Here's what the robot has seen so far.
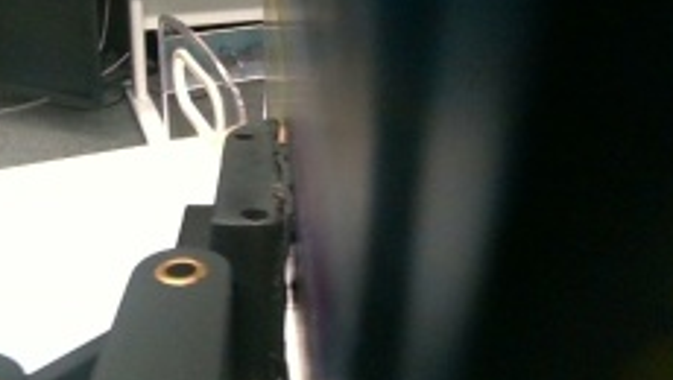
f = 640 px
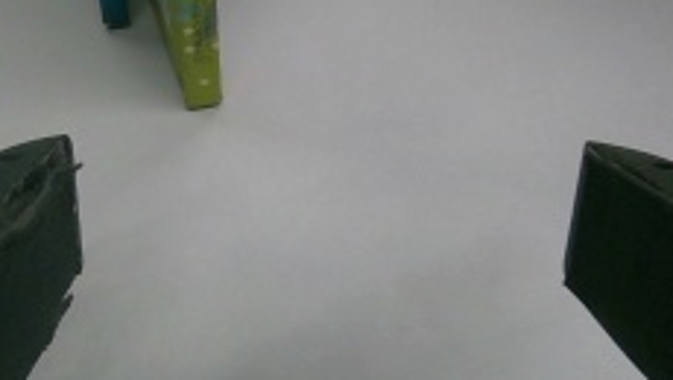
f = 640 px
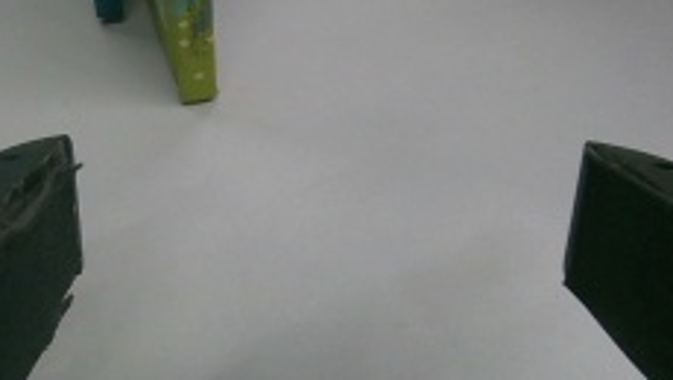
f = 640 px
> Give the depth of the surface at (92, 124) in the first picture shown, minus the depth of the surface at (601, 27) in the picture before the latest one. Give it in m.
1.62
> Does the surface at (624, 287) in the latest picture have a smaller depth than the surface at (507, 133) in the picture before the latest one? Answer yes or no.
Yes.
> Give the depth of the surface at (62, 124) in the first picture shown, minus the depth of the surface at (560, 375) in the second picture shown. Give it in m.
1.69
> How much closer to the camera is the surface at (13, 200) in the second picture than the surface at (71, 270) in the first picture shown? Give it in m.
0.32
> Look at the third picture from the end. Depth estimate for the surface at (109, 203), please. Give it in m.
0.45
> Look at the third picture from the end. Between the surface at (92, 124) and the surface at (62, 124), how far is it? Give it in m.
0.09
